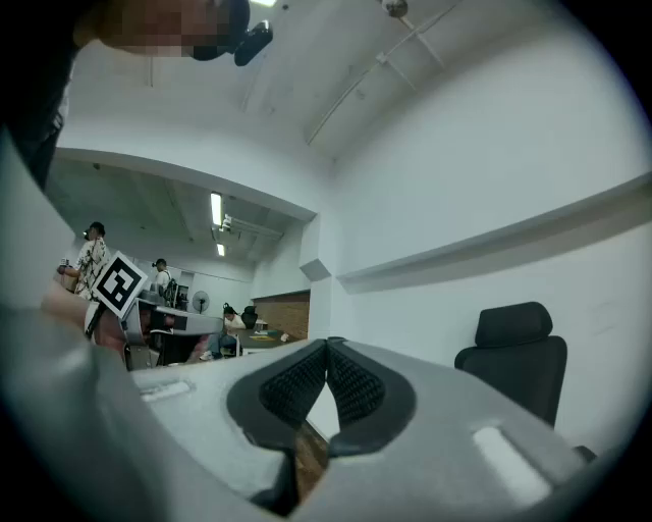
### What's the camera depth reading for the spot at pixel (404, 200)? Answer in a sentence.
The distance from the camera to the spot at pixel (404, 200) is 0.940m.

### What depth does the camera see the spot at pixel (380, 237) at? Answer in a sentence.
Judging by eye, the spot at pixel (380, 237) is 1.067m from the camera.

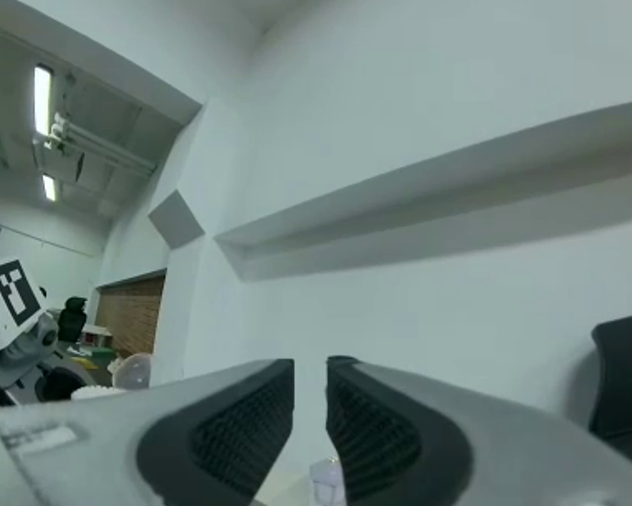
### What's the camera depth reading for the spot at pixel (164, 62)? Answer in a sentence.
The distance from the camera to the spot at pixel (164, 62) is 0.927m.

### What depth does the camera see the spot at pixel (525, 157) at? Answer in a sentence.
Judging by eye, the spot at pixel (525, 157) is 0.407m from the camera.

